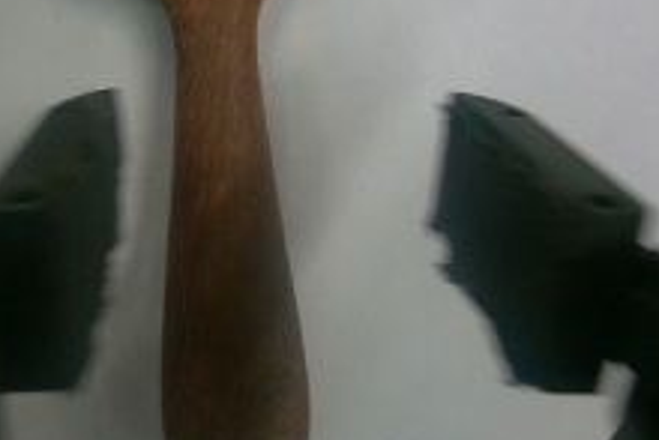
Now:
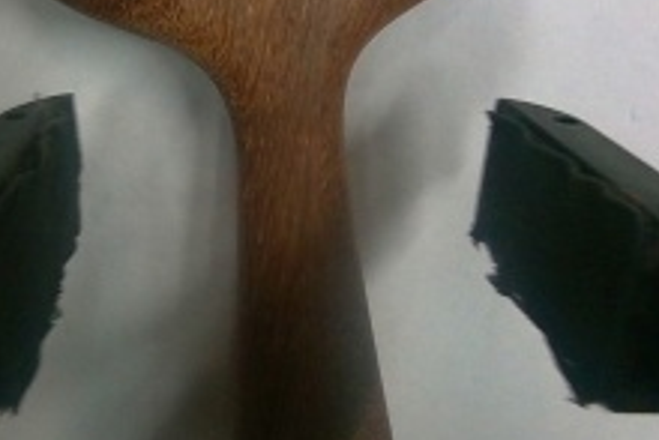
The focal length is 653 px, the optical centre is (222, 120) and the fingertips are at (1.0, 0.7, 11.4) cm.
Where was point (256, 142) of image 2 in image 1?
[189, 41]
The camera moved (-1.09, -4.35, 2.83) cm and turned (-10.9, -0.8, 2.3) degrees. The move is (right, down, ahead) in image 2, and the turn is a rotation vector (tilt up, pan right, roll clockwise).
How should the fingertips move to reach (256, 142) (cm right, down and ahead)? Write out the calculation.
Match in image 1: (189, 41)
Lens distortion: small
With the camera's turn undone = (189, 41) rotated by (10.9, 0.8, -2.3) degrees = (191, -88)
Parallax in y = -88 - 142 = -230 px
Pixels from centre = -88 - 120 = -208 px
Depth = (focal length × move down - pixels from centre × move ahead) / parallax = (653 × (-4.35) - (-208) × 2.83) / (-230) = (-2840.55 - (-588.64)) / (-230) = -2251.91 / (-230) = 9.8 cm
Right of the camera = (x - centre x) × depth / focal length = (256 - 222) × 9.8 / 653 = 0.5 cm
Down from the camera = (y - centre y) × depth / focal length = (142 - 120) × 9.8 / 653 = 0.3 cm
Offset = (right, down, depth) - fingertips = (0.5, 0.3, 9.8) - (1.0, 0.7, 11.4) = (-0.5, -0.4, -1.6) cm
Between the fingers? yes
